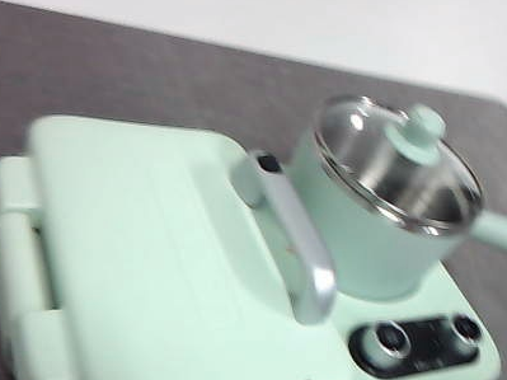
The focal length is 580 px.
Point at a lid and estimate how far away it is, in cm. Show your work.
Location: (389, 158)
Edges: (334, 98), (468, 224)
Apparent size = sqrt((468 - 334)^2 + (224 - 98)^2) = 184 px
Actual size: about 15.1 cm
Depth = focal length * actual size / apparent size = 580 * 15.1 / 184 = 47.6 cm
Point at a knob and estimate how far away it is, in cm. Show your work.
Location: (386, 345)
Edges: (361, 345), (409, 345)
Apparent size = 409 - 361 = 48 px
Actual size: about 3.6 cm
Depth = focal length * actual size / apparent size = 580 * 3.6 / 48 = 43.5 cm
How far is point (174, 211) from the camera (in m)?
0.392
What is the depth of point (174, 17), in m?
0.731
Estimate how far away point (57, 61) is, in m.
0.596
